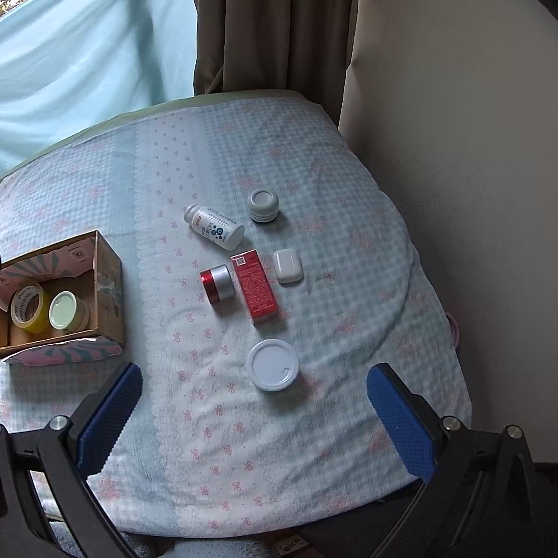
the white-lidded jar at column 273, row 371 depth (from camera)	33 cm
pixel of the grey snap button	no grey snap button visible
